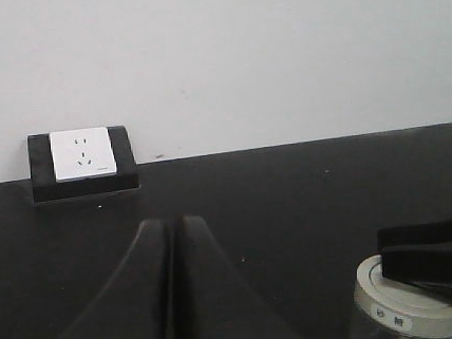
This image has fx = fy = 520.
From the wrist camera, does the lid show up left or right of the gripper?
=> Right
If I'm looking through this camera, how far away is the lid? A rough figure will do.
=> 36 cm
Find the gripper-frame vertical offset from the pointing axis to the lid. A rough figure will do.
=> Down: 18 cm
